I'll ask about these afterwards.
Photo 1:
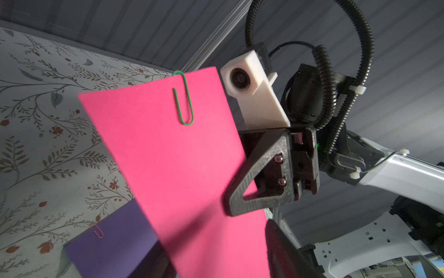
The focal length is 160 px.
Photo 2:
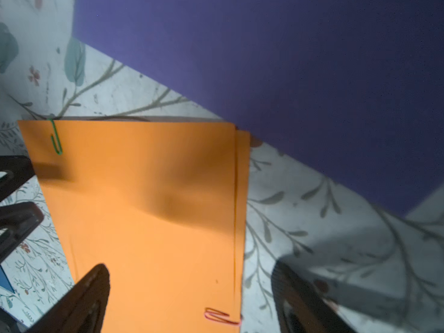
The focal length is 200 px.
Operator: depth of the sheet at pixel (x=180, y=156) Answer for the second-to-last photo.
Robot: 8.6 centimetres
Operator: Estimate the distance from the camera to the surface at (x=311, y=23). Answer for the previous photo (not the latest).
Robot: 56.2 centimetres
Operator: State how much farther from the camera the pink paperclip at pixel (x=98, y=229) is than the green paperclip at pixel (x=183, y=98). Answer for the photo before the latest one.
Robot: 12.6 centimetres
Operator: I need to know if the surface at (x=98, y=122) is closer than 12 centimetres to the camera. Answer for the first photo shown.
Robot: yes
